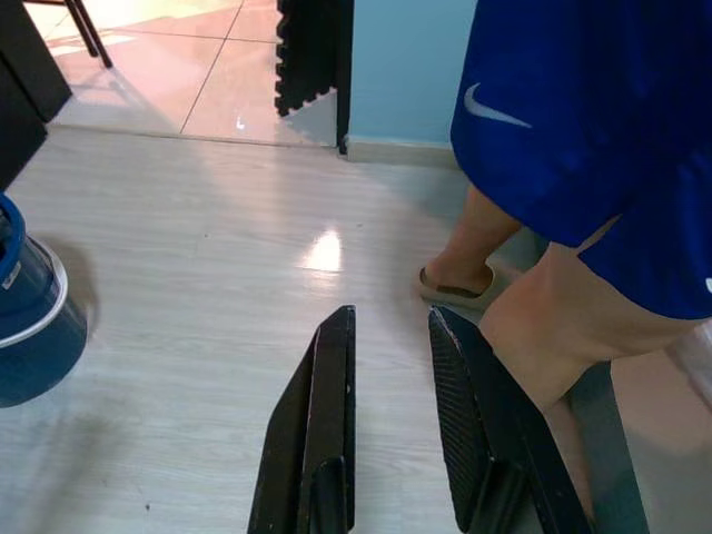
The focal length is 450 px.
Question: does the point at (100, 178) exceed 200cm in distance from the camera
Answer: no

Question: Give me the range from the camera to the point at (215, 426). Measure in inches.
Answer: around 29.8in

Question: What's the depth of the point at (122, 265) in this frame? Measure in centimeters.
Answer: around 90.3cm

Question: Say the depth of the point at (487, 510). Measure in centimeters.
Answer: around 7.2cm

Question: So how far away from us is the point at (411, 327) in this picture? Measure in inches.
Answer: around 34.1in

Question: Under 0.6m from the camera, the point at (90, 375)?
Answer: no

